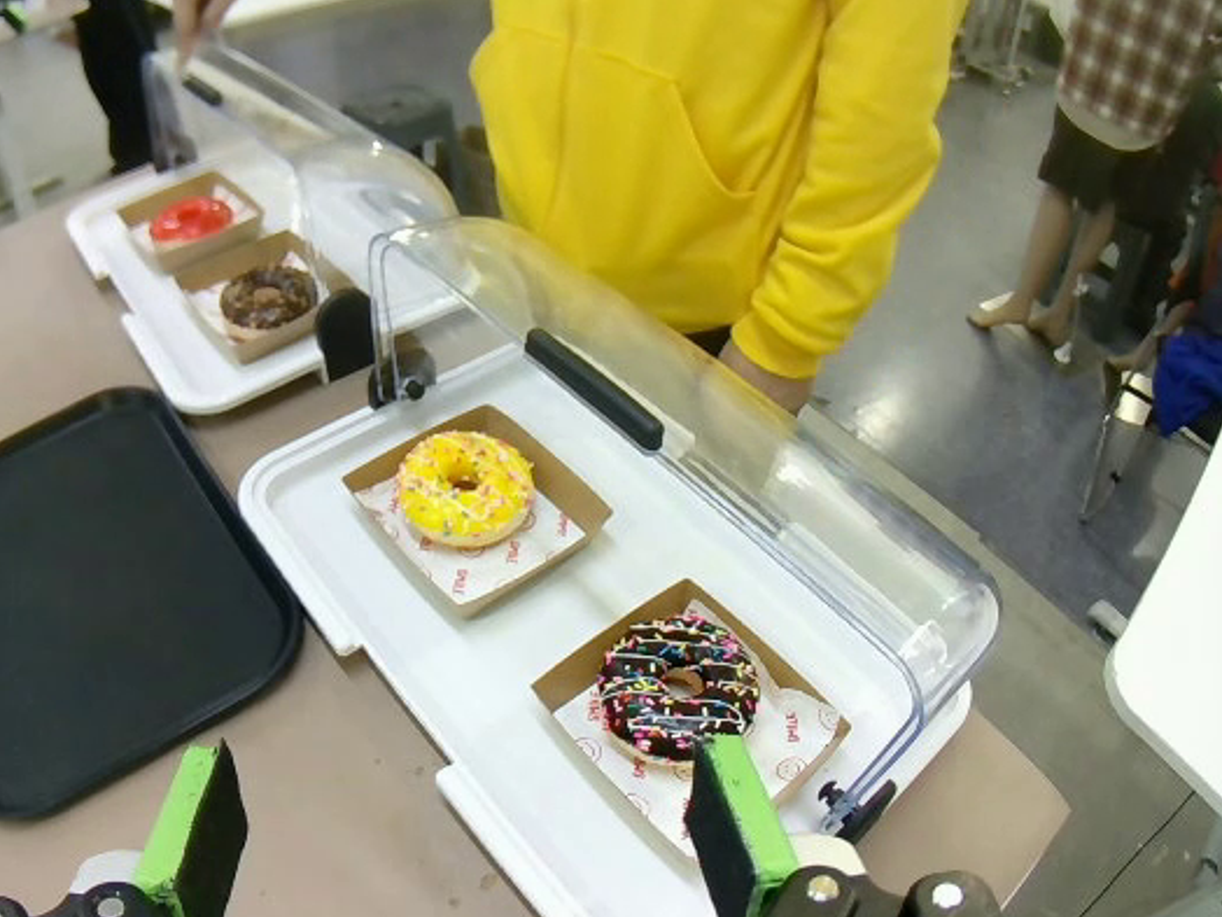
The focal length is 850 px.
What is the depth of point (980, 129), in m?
2.744
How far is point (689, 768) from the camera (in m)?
0.447
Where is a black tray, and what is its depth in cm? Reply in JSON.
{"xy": [101, 610], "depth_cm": 57.0}
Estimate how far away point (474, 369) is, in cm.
69.2
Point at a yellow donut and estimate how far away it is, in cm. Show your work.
Location: (462, 481)
Edges: (397, 490), (532, 490)
Apparent size = 532 - 397 = 135 px
Physical size ~ 9.3 cm
Distance from the camera = focal length * physical size / apparent size = 850 * 9.3 / 135 = 58.6 cm
